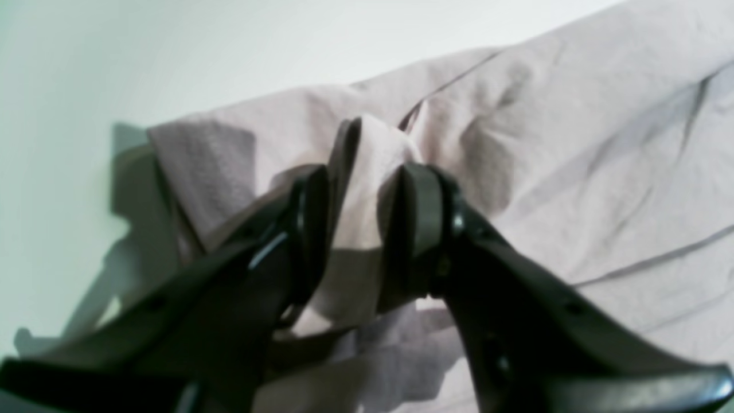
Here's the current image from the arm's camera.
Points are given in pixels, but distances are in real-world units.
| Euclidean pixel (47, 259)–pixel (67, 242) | 0.01 m |
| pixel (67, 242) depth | 0.14 m |
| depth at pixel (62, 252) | 0.14 m |
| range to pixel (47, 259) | 0.14 m |
